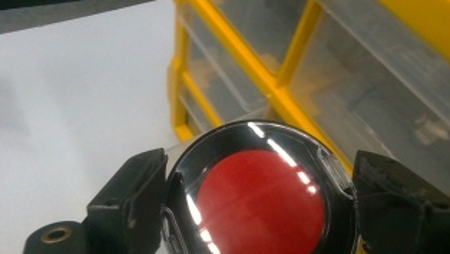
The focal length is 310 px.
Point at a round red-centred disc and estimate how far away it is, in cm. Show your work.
Location: (260, 205)
Endpoints: (201, 220), (322, 205)
Span in the image = sqrt((322 - 201)**2 + (220 - 205)**2) = 122 px
Actual span ~ 3.3 cm
Distance from the camera = focal length * actual span / span in the image = 310 * 3.3 / 122 = 8.4 cm
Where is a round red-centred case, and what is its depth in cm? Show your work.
Location: (260, 233)
Endpoints: (164, 218), (356, 218)
Span in the image = 356 - 164 = 192 px
Actual span ~ 5.3 cm
Distance from the camera = focal length * actual span / span in the image = 310 * 5.3 / 192 = 8.6 cm
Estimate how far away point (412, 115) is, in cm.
13.9
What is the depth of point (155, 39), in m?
0.519
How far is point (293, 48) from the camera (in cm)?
17.4
